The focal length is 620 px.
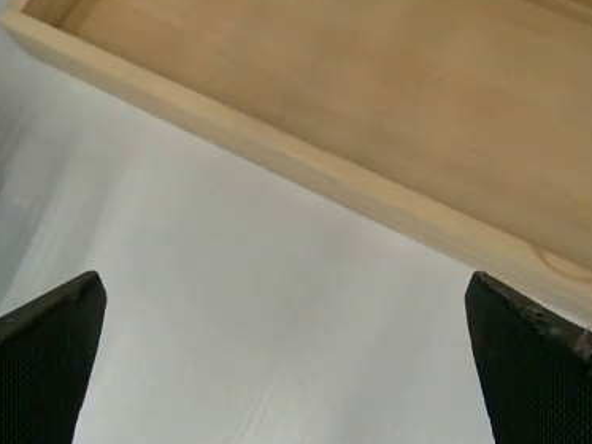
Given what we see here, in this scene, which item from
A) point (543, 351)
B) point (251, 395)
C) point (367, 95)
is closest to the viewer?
point (543, 351)

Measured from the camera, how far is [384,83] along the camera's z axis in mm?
487

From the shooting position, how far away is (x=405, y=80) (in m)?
0.486

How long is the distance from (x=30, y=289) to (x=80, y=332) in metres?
0.375

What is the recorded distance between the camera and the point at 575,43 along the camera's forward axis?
479mm

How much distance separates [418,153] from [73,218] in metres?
0.271

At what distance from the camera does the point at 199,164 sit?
0.488 m

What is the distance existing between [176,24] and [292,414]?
1.084ft

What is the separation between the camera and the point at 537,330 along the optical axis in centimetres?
10.8

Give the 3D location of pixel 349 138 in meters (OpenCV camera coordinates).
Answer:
(0.041, -0.064, 0.476)

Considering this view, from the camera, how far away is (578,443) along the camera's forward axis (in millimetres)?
93

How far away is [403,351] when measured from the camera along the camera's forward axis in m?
0.429

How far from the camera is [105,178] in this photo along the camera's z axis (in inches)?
19.40

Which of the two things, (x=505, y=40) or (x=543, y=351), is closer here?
(x=543, y=351)

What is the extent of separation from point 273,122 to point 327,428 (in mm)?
230

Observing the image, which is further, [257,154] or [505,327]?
[257,154]

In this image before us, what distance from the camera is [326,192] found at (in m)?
0.454

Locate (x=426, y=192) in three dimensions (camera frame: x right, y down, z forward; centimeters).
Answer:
(9.6, -2.2, 45.7)

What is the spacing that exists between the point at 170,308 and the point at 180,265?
0.032 meters

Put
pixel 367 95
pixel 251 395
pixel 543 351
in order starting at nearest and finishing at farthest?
pixel 543 351
pixel 251 395
pixel 367 95

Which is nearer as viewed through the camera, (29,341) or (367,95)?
(29,341)

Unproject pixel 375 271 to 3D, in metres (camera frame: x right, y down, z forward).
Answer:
(0.057, 0.035, 0.448)
